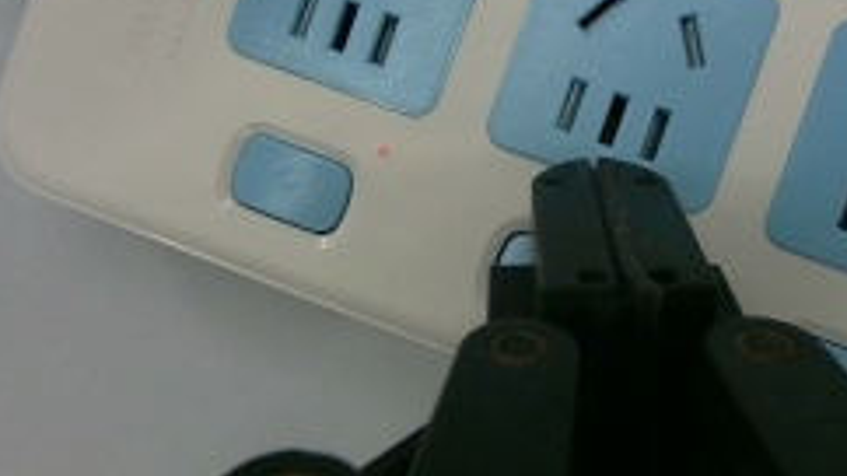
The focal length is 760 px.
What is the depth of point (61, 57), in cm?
11.6
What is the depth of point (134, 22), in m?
0.12
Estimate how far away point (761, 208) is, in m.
0.11
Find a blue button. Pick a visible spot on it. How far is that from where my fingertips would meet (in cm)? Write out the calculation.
Where the fingertips would meet: pixel (596, 222), depth ≈ 11.4 cm
Blue button: pixel (292, 183), depth ≈ 11.3 cm
Ahead = object depth − fingertip depth = 11.3 − 11.4 = -0.1 cm
Right of the fingertips ≈ -4.5 cm
Down from the fingertips ≈ -0.6 cm
Total distance = √(ahead² + right² + down²) = √((-0.1)² + (-4.5)² + (-0.6)²) = 4.5 cm
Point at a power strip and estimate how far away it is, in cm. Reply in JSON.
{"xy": [348, 26], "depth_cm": 11.2}
